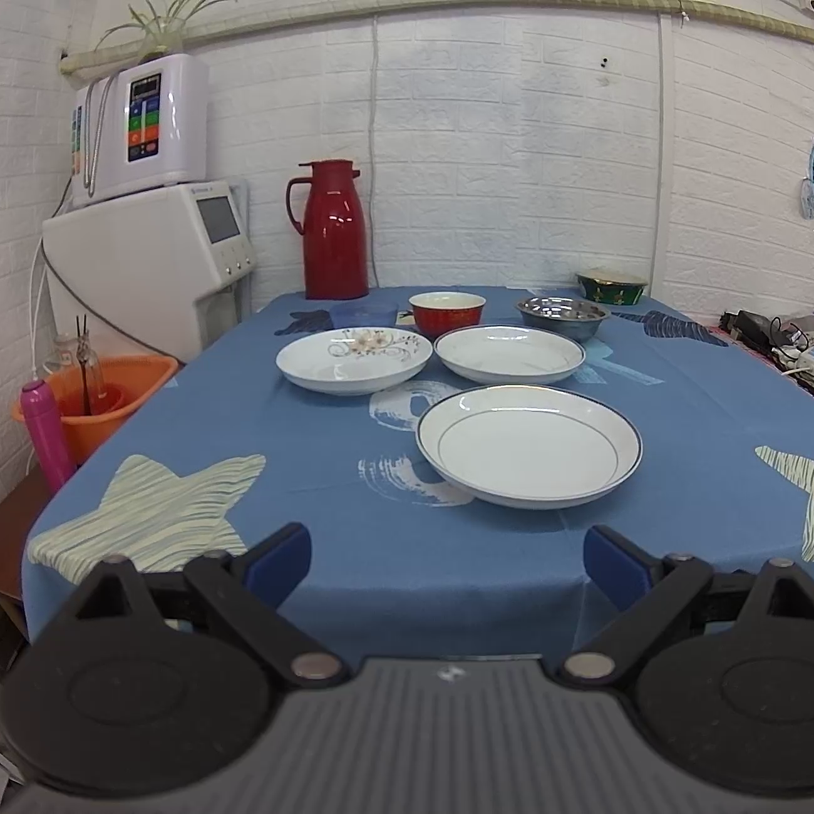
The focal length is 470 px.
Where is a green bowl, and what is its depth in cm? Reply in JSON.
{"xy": [610, 285], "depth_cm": 90.7}
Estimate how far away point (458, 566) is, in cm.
27.4
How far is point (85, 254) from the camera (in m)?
0.691
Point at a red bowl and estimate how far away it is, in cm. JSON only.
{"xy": [446, 310], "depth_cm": 61.6}
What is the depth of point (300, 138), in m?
0.869
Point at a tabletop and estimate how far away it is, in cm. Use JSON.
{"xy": [328, 538], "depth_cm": 29.3}
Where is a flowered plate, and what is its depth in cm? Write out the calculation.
Location: (354, 360)
Edges: (275, 364), (429, 358)
Size in the image = √((429 - 275)² + (364 - 358)²) = 154 px
Real size ≈ 17.5 cm
Distance from the camera = focal length × real size / size in the image = 470 × 17.5 / 154 = 53.4 cm
